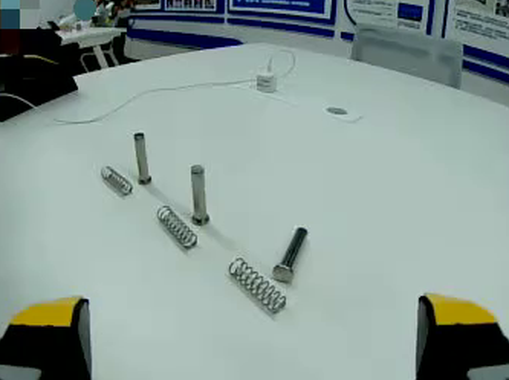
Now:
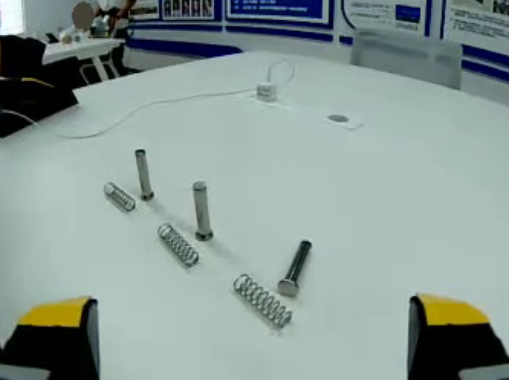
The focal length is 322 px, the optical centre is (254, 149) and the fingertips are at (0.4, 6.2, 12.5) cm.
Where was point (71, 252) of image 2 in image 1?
[67, 236]
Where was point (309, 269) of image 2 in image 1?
[304, 255]
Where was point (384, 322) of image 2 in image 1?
[384, 312]
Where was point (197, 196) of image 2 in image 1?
[195, 179]
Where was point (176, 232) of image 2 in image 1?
[175, 215]
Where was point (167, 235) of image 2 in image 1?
[166, 218]
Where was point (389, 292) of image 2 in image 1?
[385, 279]
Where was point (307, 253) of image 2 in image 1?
[303, 240]
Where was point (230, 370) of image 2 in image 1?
[223, 356]
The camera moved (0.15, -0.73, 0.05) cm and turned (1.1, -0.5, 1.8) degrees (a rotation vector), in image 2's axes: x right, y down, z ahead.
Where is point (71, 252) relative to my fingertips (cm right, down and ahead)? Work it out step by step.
Match in image 1: (67, 236)
Lens distortion: too large to triangulate
Estimated depth ≈ 26.2 cm
Right of the camera ≈ -17.7 cm
Down from the camera ≈ 9.9 cm
Offset = (right, down, depth) - fingertips = (-17.7, 9.9, 26.2) - (0.4, 6.2, 12.5) = (-18.1, 3.7, 13.7) cm
Between the fingers? no
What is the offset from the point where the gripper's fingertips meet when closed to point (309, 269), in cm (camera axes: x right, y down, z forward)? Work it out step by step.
Match in image 1: (304, 255)
Lens distortion: small
Corrected for the turn = (304, 255) rotated by (-1.1, 0.5, -1.8) degrees = (311, 260)
Shift in y = 260 - 269 = -9 px, too small to triangulate
Estimated depth ≈ 25.9 cm
Right of the camera ≈ 4.7 cm
Down from the camera ≈ 10.2 cm
Offset = (right, down, depth) - fingertips = (4.7, 10.2, 25.9) - (0.4, 6.2, 12.5) = (4.3, 4.0, 13.4) cm
Between the fingers? no
